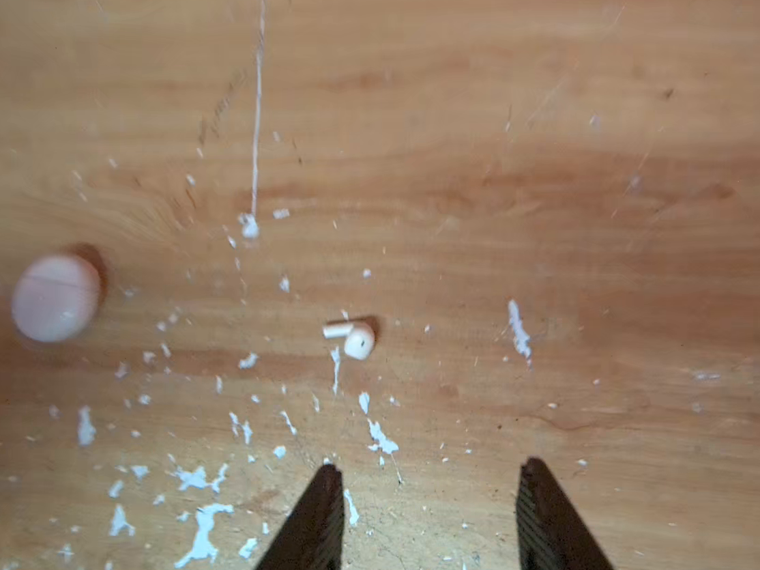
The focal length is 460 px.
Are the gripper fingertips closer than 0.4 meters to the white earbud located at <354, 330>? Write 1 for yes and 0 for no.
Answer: 1
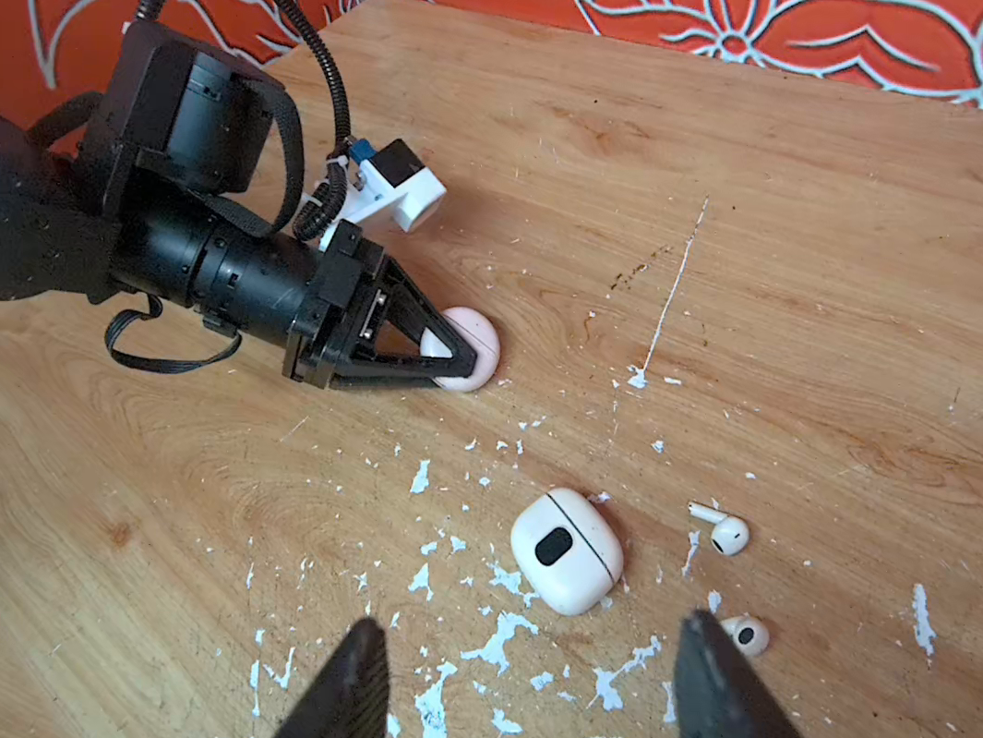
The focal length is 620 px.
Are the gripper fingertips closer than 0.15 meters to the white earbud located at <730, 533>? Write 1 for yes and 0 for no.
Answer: 0
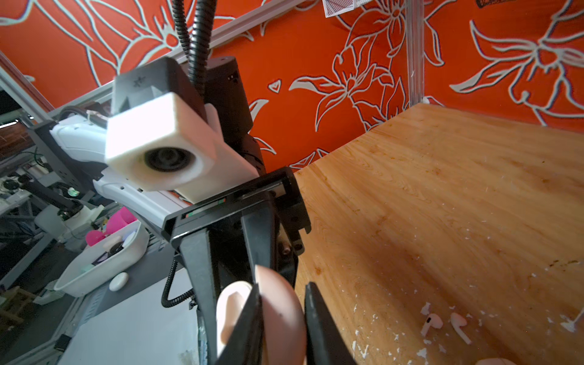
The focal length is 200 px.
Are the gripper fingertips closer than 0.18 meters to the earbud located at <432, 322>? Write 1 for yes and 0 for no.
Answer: 0
